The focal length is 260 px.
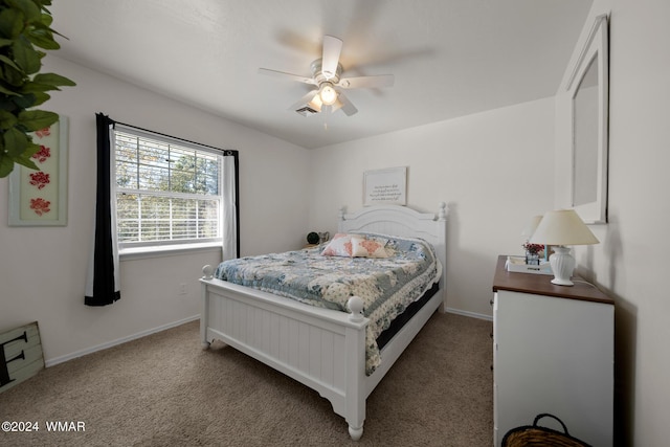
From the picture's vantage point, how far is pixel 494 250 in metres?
2.86

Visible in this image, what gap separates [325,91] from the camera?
199 cm

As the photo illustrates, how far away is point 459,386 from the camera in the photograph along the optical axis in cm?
177

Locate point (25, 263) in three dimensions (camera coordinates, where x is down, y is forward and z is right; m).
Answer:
(0.29, 1.88, -2.23)

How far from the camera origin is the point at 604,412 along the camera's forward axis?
1.05 meters

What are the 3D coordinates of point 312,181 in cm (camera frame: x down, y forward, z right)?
(-71, 441, -38)

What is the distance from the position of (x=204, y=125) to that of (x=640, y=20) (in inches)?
130

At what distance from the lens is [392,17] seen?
5.21ft

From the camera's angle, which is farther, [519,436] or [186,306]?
[186,306]

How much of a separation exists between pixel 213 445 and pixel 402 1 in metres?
2.58

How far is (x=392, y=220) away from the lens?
3.44m

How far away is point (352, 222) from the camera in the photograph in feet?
12.4

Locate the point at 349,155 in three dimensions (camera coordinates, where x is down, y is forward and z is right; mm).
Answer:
(-1028, 3949, 213)

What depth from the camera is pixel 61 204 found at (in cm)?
203

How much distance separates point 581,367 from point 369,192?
9.40 feet

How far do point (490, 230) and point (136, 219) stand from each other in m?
3.63

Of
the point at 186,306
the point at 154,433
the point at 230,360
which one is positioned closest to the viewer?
the point at 154,433

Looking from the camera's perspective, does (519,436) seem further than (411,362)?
No

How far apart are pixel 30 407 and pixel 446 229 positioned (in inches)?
143

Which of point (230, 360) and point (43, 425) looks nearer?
point (43, 425)

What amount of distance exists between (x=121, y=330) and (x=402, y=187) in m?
3.31

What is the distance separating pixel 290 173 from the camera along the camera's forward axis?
4043 millimetres

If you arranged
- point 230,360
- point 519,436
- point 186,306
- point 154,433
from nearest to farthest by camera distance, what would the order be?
point 519,436 < point 154,433 < point 230,360 < point 186,306
